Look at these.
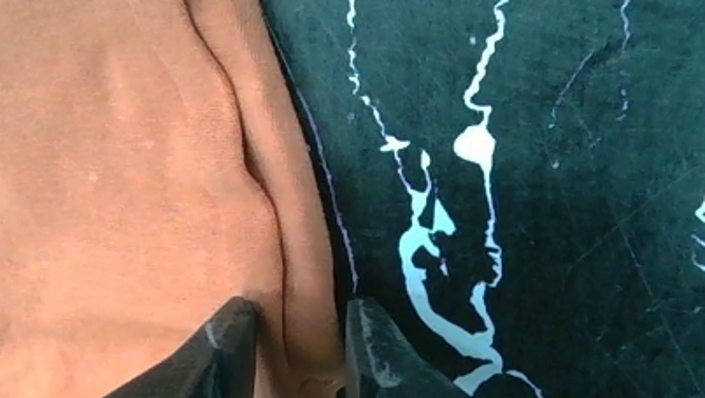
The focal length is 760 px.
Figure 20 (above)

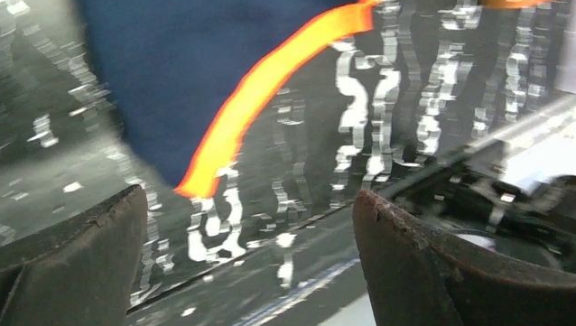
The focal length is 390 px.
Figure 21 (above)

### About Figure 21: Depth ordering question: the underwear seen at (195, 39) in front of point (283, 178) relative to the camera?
yep

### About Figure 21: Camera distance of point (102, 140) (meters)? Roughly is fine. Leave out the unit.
0.21

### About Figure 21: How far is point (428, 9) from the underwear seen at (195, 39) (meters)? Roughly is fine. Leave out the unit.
0.22

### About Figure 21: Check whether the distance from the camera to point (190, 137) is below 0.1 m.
nope

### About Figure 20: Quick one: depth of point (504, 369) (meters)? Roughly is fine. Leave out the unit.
0.14

